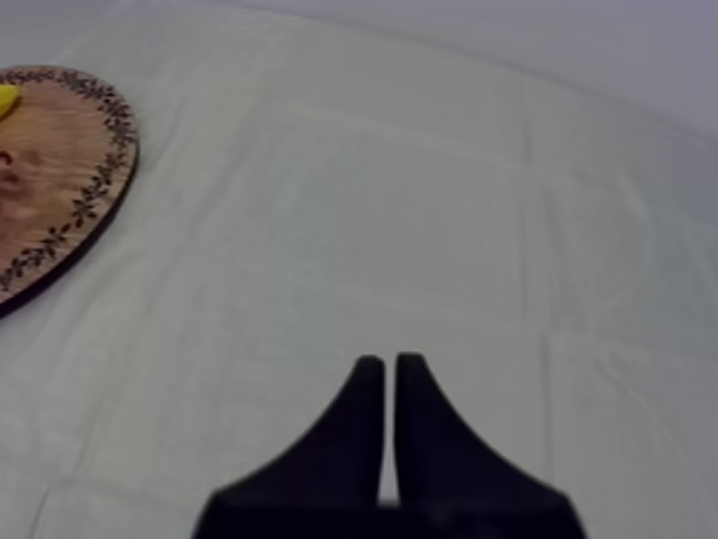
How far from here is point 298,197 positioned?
40.1cm

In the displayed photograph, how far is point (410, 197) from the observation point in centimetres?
41.7

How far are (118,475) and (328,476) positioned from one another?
0.751 ft

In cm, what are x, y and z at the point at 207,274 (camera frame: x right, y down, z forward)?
(-9.5, 0.3, 34.1)

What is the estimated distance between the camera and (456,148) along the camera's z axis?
18.54 inches

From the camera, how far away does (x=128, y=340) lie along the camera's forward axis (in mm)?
300

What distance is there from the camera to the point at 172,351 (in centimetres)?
30.0

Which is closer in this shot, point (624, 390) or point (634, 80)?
point (624, 390)

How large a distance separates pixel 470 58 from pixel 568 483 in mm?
484

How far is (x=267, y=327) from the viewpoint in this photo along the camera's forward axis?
0.32m

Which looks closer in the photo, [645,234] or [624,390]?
[624,390]

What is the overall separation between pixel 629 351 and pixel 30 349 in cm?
38.4

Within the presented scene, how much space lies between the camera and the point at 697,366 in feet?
1.13

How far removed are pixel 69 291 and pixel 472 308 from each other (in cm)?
25.8

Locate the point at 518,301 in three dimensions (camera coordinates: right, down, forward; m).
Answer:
(0.106, 0.022, 0.363)

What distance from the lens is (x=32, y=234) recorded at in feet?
1.10

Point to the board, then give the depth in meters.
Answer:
(49, 215), 0.348 meters

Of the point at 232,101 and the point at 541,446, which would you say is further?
the point at 232,101
